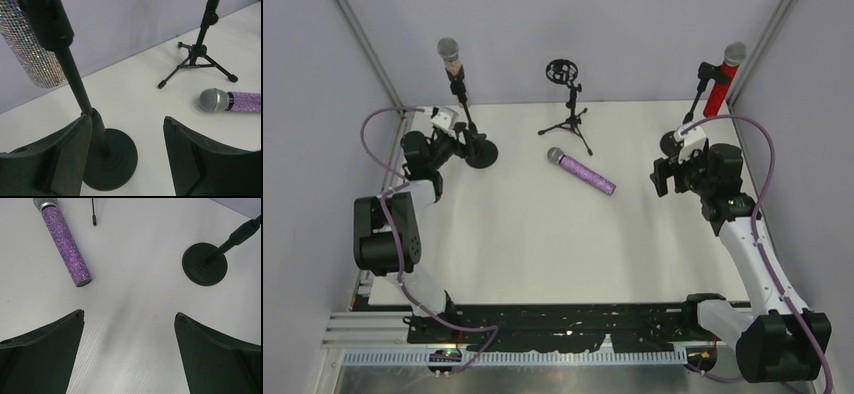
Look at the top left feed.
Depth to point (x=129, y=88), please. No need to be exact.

The depth is 41 cm.

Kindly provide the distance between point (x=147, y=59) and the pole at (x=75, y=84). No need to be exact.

Somewhere around 36 cm.

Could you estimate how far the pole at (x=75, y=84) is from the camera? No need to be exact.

Roughly 14 cm.

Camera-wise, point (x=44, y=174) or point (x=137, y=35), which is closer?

Point (x=44, y=174) is nearer the lens.

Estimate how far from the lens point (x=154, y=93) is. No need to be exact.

Maybe 39 cm.

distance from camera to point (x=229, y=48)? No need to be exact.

49 cm from the camera.

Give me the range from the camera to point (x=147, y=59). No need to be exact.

Close to 47 cm.

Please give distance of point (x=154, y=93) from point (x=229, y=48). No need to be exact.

About 30 cm apart.

